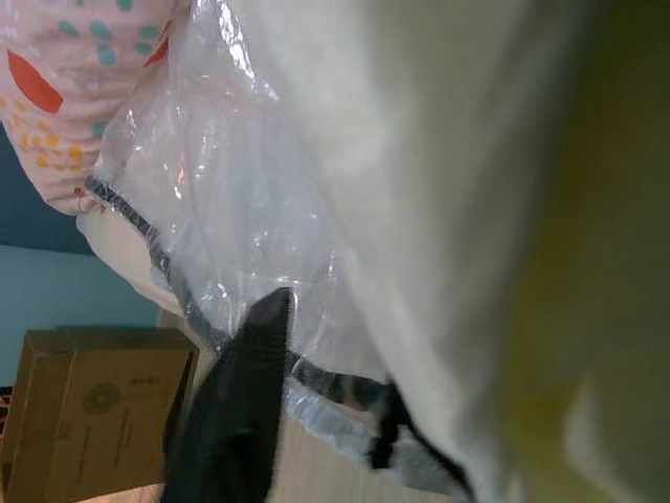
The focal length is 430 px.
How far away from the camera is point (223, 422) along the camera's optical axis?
74mm

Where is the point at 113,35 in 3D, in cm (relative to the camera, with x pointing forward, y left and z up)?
(26.5, 13.9, 13.1)

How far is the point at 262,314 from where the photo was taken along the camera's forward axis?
0.098 m

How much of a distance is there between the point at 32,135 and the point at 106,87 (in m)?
0.196

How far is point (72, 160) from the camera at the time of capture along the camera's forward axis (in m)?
0.468

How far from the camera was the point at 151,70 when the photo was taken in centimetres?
29.8

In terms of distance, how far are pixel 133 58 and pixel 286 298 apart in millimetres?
259

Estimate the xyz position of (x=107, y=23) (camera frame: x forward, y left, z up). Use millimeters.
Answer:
(258, 139, 135)

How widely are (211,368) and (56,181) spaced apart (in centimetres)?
53.9

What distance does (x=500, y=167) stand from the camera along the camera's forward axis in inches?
3.37

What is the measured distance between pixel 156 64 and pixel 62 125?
17.9 centimetres

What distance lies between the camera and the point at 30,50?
323mm

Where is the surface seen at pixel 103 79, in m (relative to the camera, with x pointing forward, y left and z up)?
(0.315, 0.173, 0.124)

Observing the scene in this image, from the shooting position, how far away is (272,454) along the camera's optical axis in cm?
7.7

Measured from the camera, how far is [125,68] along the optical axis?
0.974ft

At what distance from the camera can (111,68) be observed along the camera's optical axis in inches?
11.83

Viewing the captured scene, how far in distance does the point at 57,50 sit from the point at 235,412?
0.337 meters
